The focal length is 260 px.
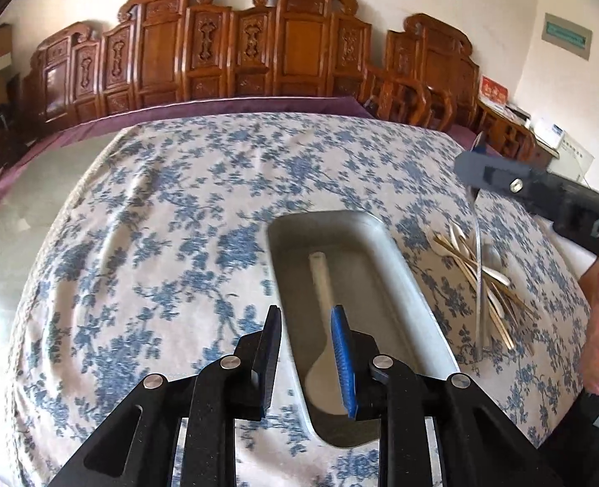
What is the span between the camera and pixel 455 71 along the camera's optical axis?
1100 millimetres

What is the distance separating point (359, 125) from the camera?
2.010ft

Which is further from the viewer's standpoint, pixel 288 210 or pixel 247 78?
pixel 247 78

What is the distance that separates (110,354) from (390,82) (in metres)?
1.189

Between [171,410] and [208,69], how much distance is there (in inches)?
52.45

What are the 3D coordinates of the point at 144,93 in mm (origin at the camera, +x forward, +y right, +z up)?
(957, -777, 753)

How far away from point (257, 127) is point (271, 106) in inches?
21.27

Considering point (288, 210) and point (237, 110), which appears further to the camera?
point (237, 110)

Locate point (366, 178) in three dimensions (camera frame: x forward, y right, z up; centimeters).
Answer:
(42.4, 11.5, 11.2)

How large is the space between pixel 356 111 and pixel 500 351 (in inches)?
42.37

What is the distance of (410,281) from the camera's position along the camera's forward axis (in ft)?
0.708

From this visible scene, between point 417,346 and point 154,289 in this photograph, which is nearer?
point 417,346

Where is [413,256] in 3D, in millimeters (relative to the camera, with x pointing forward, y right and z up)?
(308, 146, -16)

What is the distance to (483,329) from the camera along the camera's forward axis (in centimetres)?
23.8

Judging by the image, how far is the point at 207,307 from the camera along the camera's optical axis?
23.4 centimetres

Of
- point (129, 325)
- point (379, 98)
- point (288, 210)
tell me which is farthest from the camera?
point (379, 98)

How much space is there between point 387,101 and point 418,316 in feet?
3.377

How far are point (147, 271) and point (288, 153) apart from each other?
319mm

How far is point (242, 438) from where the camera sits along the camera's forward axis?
15.5cm

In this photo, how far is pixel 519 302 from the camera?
10.31 inches

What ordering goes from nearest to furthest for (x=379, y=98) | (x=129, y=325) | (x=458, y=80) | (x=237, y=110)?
1. (x=129, y=325)
2. (x=237, y=110)
3. (x=379, y=98)
4. (x=458, y=80)

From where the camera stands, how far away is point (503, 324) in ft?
0.779

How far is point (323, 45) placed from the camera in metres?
0.997
